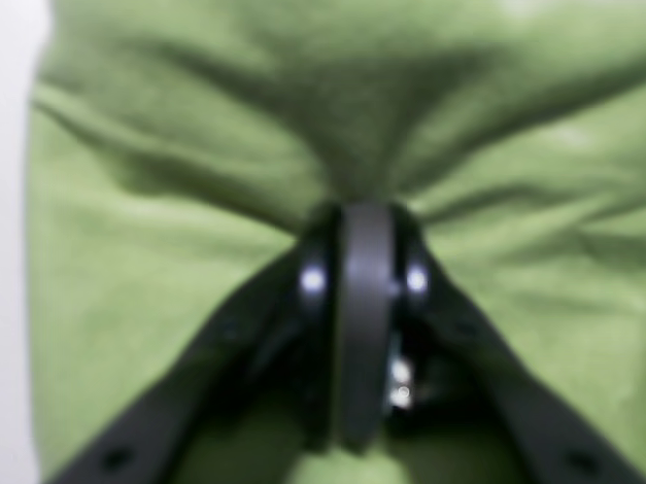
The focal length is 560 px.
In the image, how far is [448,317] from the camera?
0.089m

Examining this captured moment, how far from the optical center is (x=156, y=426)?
6.9 cm

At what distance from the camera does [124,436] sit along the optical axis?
6.7cm

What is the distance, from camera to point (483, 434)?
0.234ft

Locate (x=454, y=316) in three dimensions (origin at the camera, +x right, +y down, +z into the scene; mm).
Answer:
(21, 12, 89)

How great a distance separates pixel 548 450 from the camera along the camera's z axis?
0.206 feet

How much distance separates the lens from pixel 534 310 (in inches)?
4.73

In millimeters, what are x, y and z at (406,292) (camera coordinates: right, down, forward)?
(14, 9, 95)

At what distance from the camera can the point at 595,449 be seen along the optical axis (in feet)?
0.207

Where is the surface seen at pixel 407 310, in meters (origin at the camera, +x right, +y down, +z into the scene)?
(0.014, 0.012, 0.094)

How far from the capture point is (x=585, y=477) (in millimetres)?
59

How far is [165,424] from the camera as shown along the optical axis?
0.069 m
